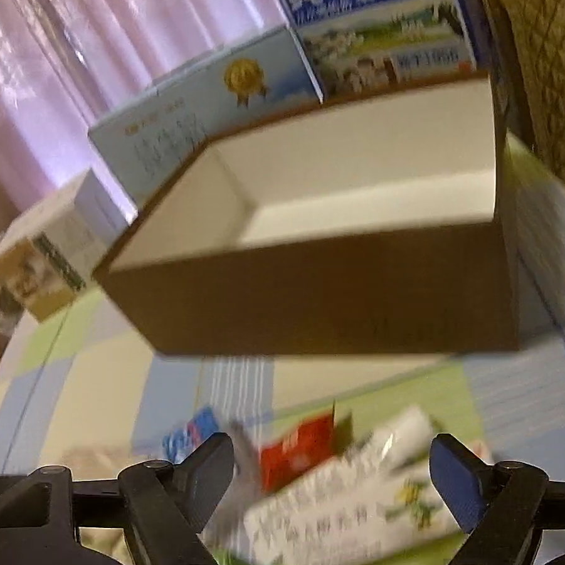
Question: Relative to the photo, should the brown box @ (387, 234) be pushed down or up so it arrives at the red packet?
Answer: down

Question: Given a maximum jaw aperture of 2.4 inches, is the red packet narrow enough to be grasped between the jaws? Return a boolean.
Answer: True

